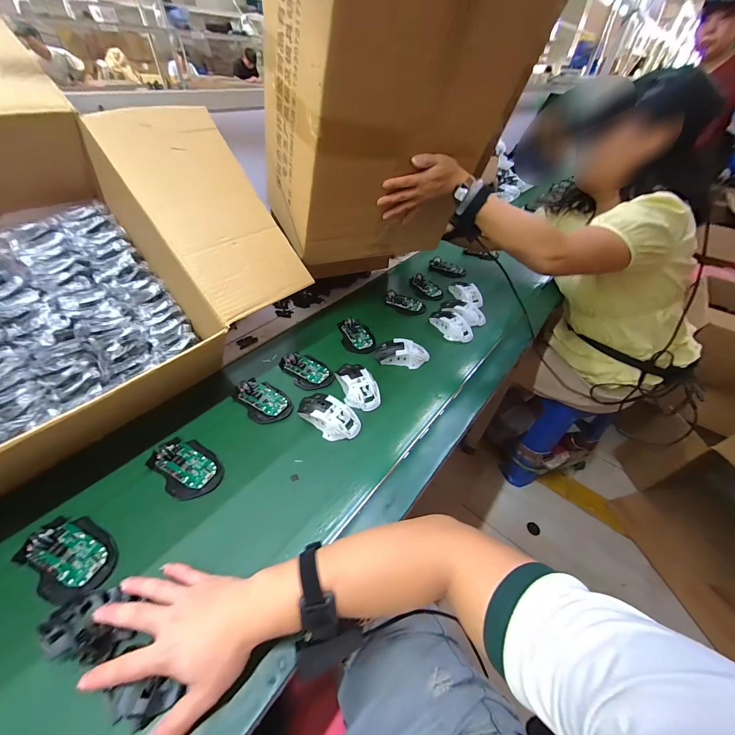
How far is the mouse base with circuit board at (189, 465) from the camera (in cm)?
47.3
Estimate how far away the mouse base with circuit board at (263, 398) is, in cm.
56.6
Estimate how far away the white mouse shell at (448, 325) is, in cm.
73.9
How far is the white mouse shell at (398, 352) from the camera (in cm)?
65.7
